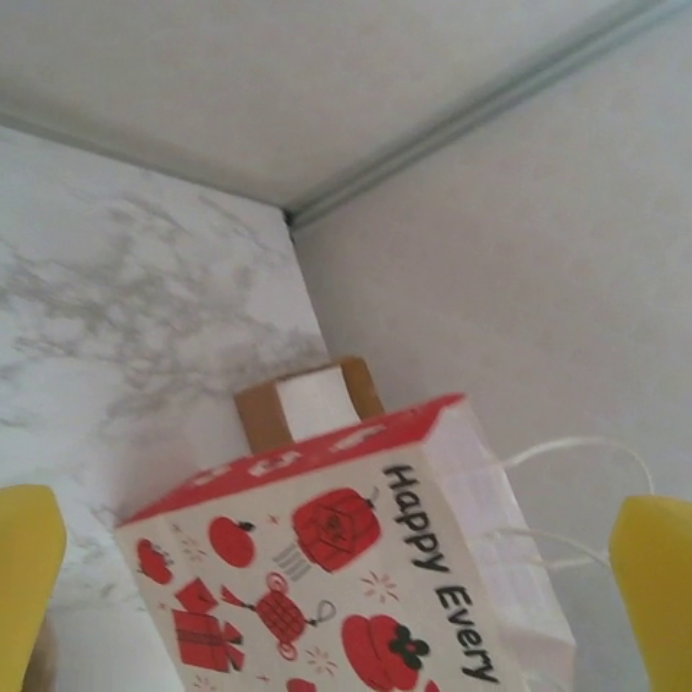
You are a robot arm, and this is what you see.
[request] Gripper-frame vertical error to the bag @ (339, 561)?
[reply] 20.8 cm down.
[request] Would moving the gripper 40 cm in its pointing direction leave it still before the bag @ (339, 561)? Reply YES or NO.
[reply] NO.
